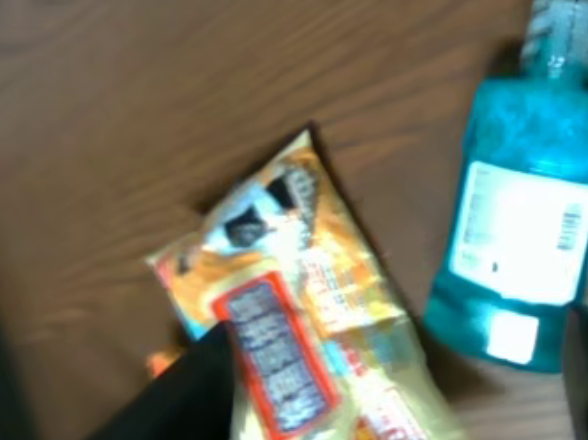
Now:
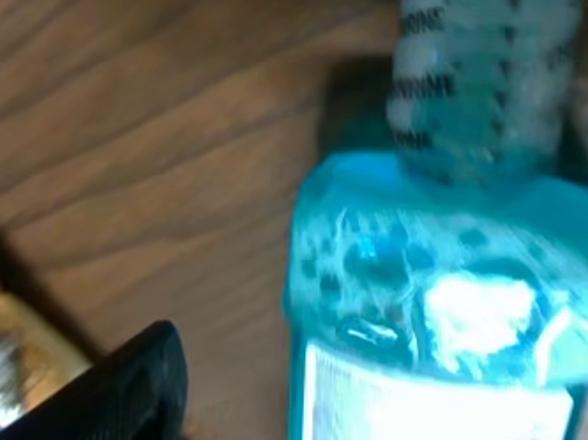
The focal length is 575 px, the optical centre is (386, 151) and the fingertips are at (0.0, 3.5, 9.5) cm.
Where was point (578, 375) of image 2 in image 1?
out of view
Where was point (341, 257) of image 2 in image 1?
[493, 113]
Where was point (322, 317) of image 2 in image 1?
[480, 146]
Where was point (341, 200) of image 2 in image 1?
[497, 86]
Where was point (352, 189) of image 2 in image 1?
[503, 84]
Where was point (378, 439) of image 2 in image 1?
[500, 204]
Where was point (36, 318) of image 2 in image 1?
[325, 172]
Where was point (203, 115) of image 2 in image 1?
[434, 69]
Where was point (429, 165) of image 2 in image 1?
[537, 68]
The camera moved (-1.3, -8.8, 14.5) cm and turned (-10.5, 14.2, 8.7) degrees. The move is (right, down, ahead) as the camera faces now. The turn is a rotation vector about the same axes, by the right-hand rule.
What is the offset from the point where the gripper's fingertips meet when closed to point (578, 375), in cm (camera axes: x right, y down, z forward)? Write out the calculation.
In image 1: out of view, so can't triangulate
Depth by eye ≈ 10.9 cm
Right of the camera = (x - centre x) · depth / focal length = (578 - 386) · 10.9 / 575 = 3.6 cm
Down from the camera = (y - centre y) · depth / focal length = (375 - 151) · 10.9 / 575 = 4.2 cm
Offset = (right, down, depth) - fingertips = (3.6, 4.2, 10.9) - (0.0, 3.5, 9.5) = (3.6, 0.7, 1.4) cm
Between the fingers? maybe
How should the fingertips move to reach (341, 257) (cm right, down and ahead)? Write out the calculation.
In image 1: (493, 113)
Lens distortion: small
With the camera's turn undone = (493, 113) rotated by (10.5, -14.2, -8.7) degrees = (335, 0)
Shift in y = 0 - 257 = -257 px
Pixels from centre = 0 - 151 = -151 px
Depth = (focal length · move down - pixels from centre · move ahead) / shift = (575 · (-8.8) - (-151) · 14.5) / (-257) = (-5060 - (-2189.5)) / (-257) = -2870.5 / (-257) = 11.2 cm
Right of the camera = (x - centre x) · depth / focal length = (341 - 386) · 11.2 / 575 = -0.9 cm
Down from the camera = (y - centre y) · depth / focal length = (257 - 151) · 11.2 / 575 = 2.1 cm
Offset = (right, down, depth) - fingertips = (-0.9, 2.1, 11.2) - (0.0, 3.5, 9.5) = (-0.9, -1.4, 1.7) cm
Between the fingers? no
